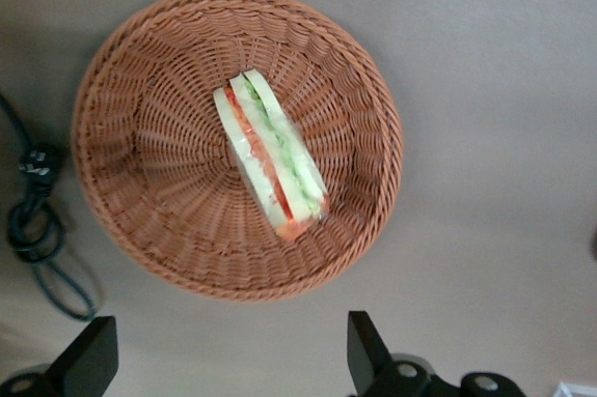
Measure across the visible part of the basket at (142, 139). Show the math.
True span: about 28.8 cm
Opposite edges: (72, 145), (401, 145)
Apparent span = 401 - 72 = 329 px
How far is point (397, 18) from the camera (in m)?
0.36
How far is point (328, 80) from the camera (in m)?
0.37
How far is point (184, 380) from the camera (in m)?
0.53
